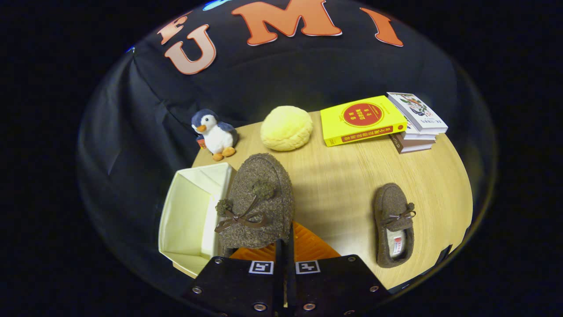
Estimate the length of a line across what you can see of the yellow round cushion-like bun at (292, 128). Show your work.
Physical size ≈ 15.5 cm
Edges: (261, 128), (312, 128)
Size in pixels = 312 - 261 = 51 px
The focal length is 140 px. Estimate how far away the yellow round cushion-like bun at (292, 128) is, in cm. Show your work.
Distance = focal length · physical size / size in pixels = 140 · 15.5 / 51 = 42.5 cm
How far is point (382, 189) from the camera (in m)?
0.264
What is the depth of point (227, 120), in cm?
76.3
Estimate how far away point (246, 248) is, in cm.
8.8
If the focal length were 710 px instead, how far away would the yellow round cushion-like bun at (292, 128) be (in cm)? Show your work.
Distance = focal length · physical size / size in pixels = 710 · 15.5 / 51 = 215.8 cm
